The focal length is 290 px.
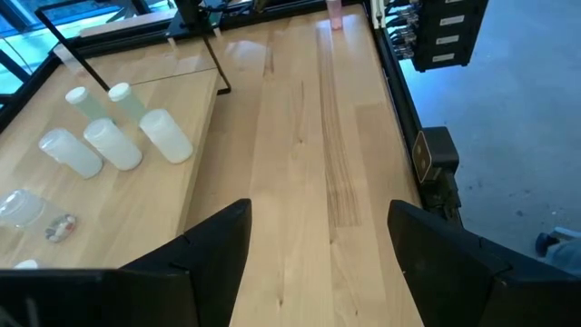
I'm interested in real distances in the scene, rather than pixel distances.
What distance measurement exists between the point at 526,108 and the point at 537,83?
198mm

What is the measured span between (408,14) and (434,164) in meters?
0.475

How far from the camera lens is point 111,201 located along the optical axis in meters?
0.336

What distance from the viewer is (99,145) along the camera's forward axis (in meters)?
0.325

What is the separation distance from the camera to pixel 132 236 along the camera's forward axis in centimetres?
30.1

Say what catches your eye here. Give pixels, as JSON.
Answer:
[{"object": "pink bottle", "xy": [335, 14]}]

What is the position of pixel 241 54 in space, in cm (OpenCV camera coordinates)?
(-10.0, -21.2, 55.8)

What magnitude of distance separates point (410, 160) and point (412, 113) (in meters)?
0.073

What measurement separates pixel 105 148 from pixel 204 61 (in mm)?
307

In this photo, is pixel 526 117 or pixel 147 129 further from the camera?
pixel 526 117

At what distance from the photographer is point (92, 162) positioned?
362mm

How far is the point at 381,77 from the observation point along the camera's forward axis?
1.459 feet

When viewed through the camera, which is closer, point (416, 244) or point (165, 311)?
point (165, 311)

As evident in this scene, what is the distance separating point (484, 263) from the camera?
6.1 cm

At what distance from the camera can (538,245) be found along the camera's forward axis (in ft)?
3.214

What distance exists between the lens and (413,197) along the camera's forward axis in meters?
0.315

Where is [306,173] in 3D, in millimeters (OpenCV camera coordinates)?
(16, 8, 361)

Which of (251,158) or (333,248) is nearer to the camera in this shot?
(333,248)
